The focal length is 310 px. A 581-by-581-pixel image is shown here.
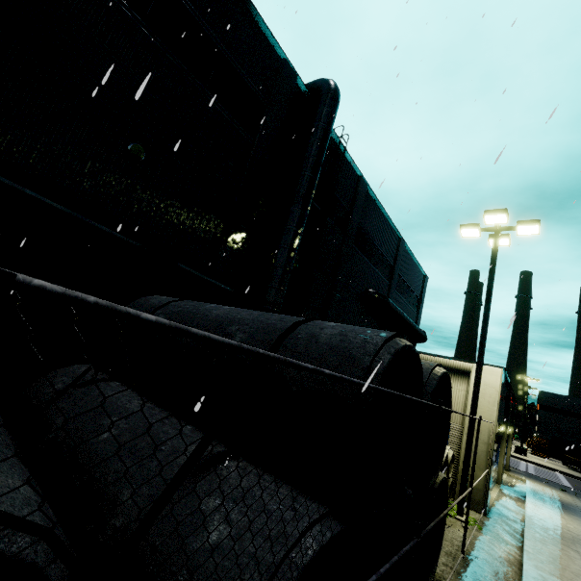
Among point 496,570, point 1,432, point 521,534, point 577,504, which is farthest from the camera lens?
point 577,504

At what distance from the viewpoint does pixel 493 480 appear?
49.7ft

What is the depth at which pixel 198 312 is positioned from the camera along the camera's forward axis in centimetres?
517

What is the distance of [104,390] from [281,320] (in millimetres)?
3009

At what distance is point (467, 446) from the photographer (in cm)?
992

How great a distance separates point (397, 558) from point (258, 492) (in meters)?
1.77

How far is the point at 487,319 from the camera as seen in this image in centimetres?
1085

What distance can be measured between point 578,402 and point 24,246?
248 feet

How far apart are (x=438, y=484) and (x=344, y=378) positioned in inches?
193

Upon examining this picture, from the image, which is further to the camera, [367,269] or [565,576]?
[367,269]

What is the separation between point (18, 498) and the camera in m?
1.77

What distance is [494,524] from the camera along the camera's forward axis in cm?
993

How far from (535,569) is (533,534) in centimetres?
335

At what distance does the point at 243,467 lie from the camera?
302 cm

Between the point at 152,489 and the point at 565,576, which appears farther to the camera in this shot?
the point at 565,576

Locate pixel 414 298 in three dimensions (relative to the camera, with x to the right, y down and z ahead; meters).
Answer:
(11.75, 0.77, 29.49)

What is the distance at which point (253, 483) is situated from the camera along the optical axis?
9.09 ft

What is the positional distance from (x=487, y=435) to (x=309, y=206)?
10.9 meters

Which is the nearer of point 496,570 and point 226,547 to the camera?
point 226,547

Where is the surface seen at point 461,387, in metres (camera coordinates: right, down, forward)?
(6.80, 3.84, 12.37)

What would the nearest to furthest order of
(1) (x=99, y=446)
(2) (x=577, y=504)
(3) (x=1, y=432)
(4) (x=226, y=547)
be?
(4) (x=226, y=547), (3) (x=1, y=432), (1) (x=99, y=446), (2) (x=577, y=504)

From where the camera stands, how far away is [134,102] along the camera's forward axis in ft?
28.1

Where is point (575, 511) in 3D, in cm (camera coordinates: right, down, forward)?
(1362, 1054, 1493)
